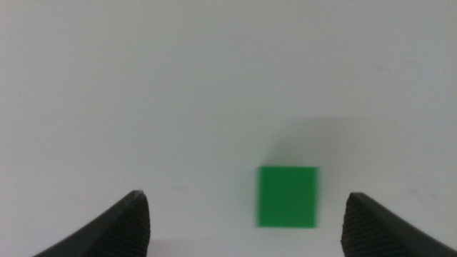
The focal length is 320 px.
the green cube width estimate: 0.048 metres.
